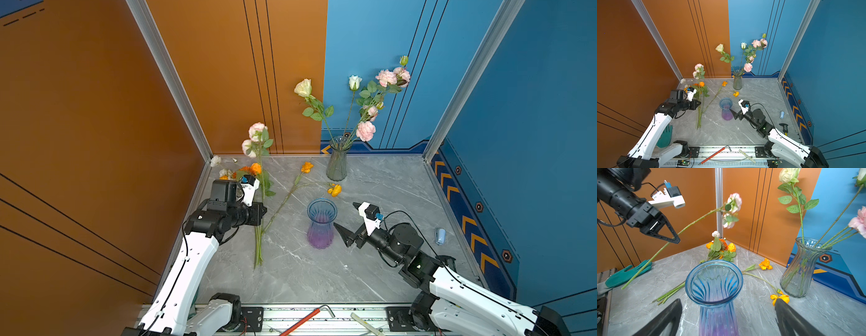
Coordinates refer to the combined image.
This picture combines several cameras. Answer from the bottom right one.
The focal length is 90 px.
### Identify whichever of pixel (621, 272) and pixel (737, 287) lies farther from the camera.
pixel (621, 272)

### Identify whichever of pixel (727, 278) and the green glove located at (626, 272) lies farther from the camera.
green glove located at (626, 272)

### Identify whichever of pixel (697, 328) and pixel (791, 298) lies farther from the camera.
pixel (791, 298)

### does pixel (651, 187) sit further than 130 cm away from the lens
No

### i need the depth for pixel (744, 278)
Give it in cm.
47.8

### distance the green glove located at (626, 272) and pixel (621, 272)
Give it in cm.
2.3

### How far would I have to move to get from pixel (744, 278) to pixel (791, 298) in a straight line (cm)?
20.4

